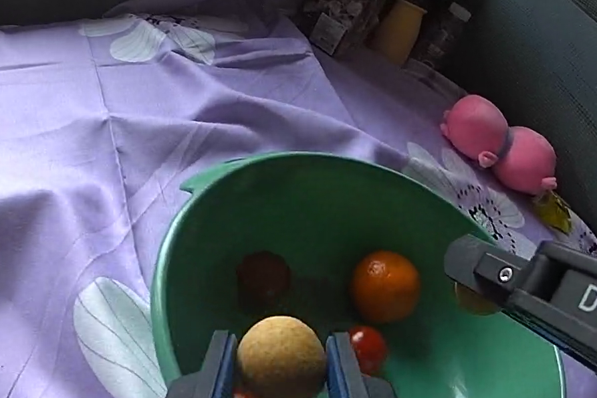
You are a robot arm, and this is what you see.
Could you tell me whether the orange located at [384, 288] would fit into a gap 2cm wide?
No

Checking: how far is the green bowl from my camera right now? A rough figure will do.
Roughly 21cm

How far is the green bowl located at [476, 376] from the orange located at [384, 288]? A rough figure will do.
Roughly 8cm

